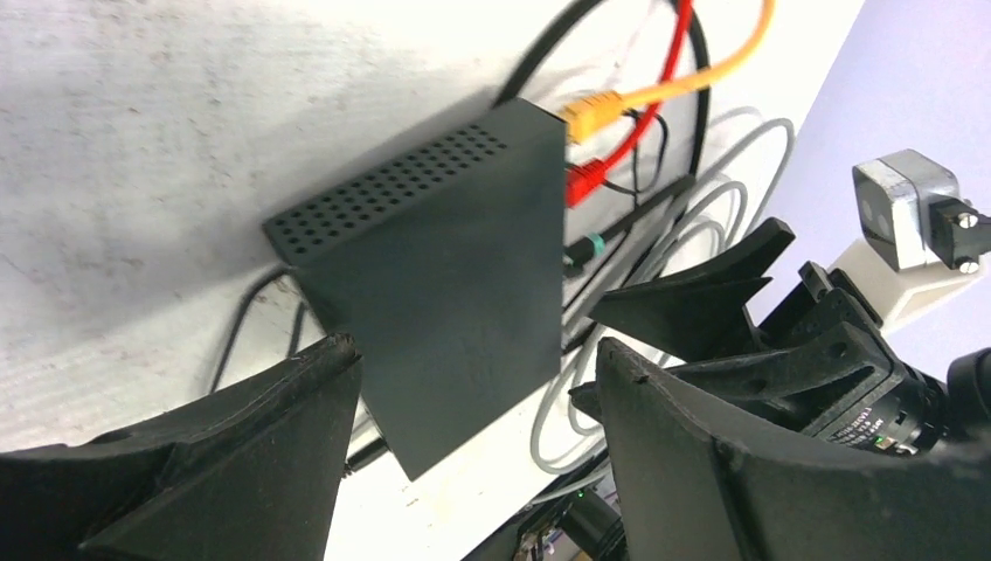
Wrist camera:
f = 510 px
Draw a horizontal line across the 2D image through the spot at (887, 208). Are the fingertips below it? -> Yes.
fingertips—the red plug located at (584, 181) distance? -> The fingertips are 9.7cm from the red plug located at (584, 181).
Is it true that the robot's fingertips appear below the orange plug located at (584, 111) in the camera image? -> Yes.
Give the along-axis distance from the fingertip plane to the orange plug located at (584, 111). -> About 8.4cm, forward only.
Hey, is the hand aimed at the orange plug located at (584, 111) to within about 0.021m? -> No
